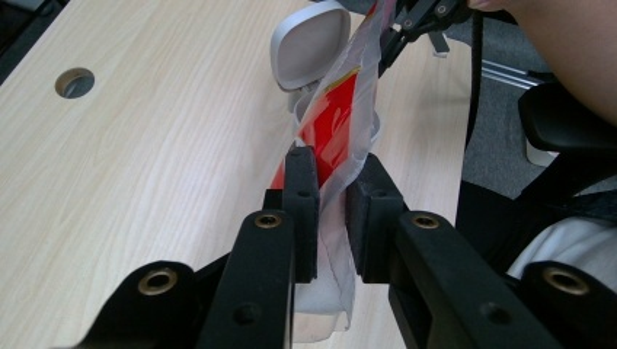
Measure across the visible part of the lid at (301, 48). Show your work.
Physical size ≈ 7.9 cm
Opposite edges: (270, 64), (350, 24)
Size in the image = √((350 − 270)² + (64 − 24)²) = 89 px
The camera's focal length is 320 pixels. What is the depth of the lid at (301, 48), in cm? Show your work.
Distance from the camera = focal length × physical size ÷ size in the image = 320 × 7.9 ÷ 89 = 28.4 cm
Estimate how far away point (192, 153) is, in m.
0.39
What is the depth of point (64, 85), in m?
0.42
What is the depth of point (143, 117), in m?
0.40
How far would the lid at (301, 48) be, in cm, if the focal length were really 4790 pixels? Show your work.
Distance from the camera = focal length × physical size ÷ size in the image = 4790 × 7.9 ÷ 89 = 425.2 cm
